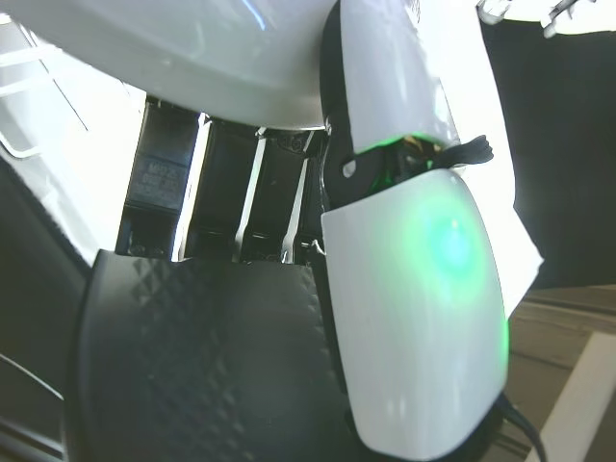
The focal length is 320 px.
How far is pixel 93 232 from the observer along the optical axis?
16.70 inches

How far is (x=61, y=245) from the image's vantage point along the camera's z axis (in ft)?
1.509

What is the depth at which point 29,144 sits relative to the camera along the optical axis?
367 mm

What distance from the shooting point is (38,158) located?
37.6 centimetres
